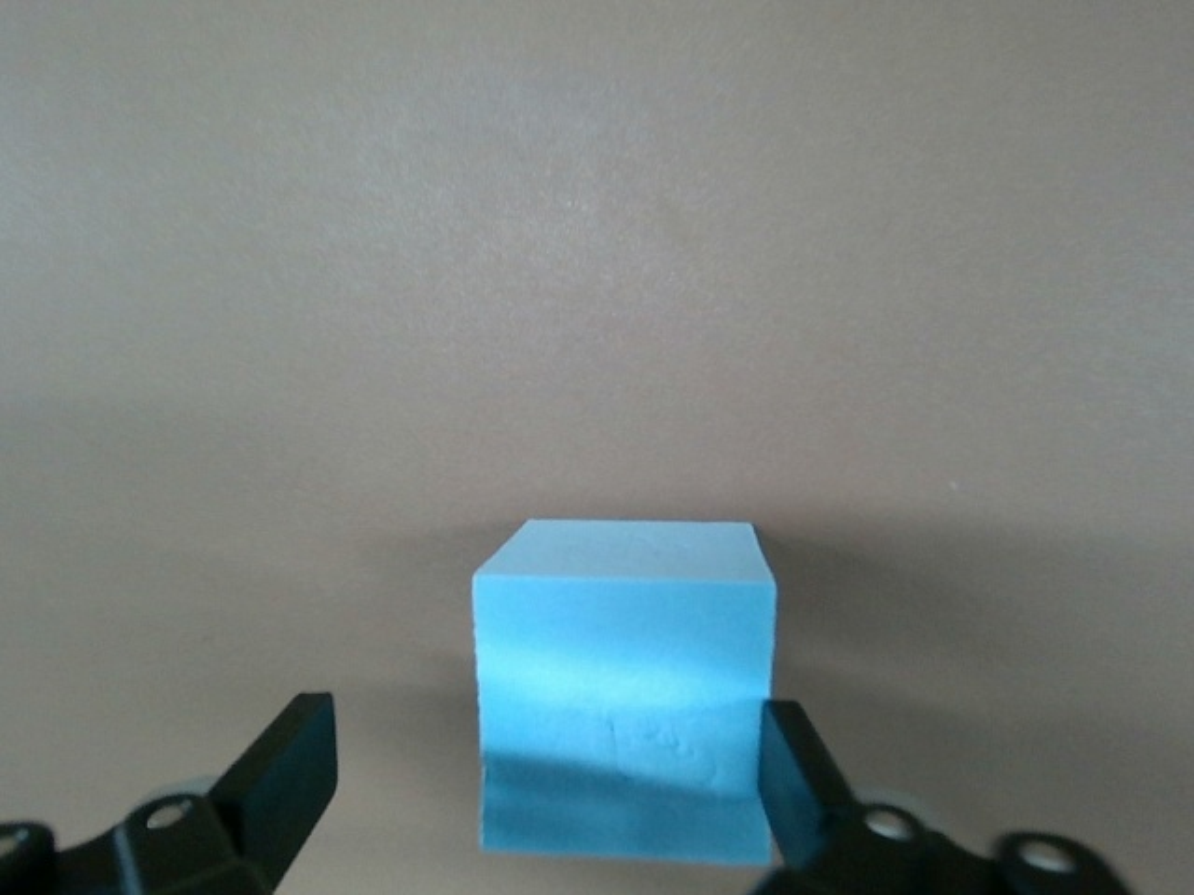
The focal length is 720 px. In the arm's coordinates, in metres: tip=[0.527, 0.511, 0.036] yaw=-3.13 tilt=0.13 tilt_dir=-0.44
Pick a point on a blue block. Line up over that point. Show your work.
Blue block: pixel (627, 633)
Going straight down, the gripper lands at: (554, 713)
Offset right in the picture: about 0.018 m
Offset up in the picture: about 0.025 m
Picture right, in the arm's axes = (cos(yaw), sin(yaw)) = (cos(-3.13), sin(-3.13)) = (-1.000, -0.012)
Picture up, in the arm's axes = (-sin(yaw), cos(yaw)) = (0.012, -1.000)
Move = offset right * picture right + offset up * picture up = 0.018 * (-1.000, -0.012) + 0.025 * (0.012, -1.000) = (-0.018, -0.025) m
New position = tip + move = (0.527, 0.511) + (-0.018, -0.025) = (0.509, 0.486) m
Distance to move = sqrt((-0.018)^2 + (-0.025)^2) = 0.031 m
Already lined up (within 0.02 m)? 0.031 >= 0.02, so no
